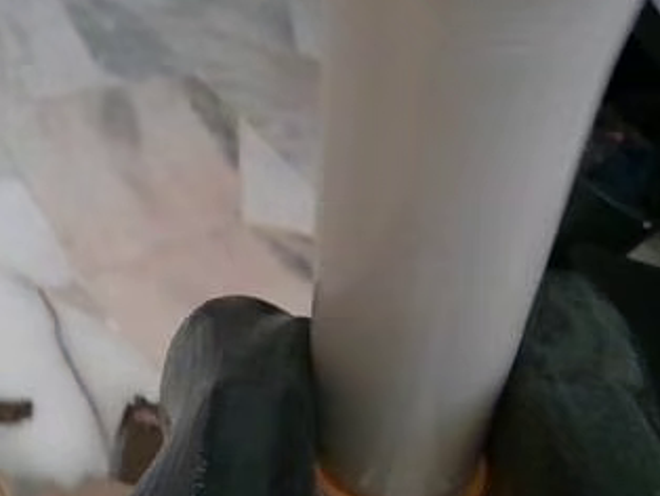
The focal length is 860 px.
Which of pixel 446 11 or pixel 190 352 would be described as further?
pixel 190 352

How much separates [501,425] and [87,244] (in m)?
1.045

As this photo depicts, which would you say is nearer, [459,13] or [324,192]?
[459,13]

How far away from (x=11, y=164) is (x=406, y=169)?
3.697ft

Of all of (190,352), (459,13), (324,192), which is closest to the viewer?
(459,13)

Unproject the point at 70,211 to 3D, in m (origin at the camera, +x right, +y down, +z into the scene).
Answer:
(-0.334, -0.047, 1.103)

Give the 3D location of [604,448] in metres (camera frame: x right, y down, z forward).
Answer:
(0.022, 0.016, 0.068)

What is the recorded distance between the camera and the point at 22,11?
1.335 metres

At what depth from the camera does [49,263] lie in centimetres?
103.3

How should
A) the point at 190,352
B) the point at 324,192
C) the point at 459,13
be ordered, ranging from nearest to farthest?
the point at 459,13
the point at 324,192
the point at 190,352

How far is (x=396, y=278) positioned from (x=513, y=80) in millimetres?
20

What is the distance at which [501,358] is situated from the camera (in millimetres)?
79

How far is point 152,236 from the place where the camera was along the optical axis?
1.142 meters

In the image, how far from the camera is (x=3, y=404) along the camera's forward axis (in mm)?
871

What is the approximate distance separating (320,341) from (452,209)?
0.024 m

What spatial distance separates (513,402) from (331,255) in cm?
2.3

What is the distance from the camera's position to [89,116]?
1242 mm

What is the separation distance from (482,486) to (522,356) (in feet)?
0.054

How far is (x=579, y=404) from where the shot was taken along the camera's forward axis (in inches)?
2.91

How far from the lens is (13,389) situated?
2.959 feet

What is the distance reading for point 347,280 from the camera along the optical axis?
77mm

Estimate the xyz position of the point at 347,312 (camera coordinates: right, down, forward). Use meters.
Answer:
(0.002, 0.006, 0.078)
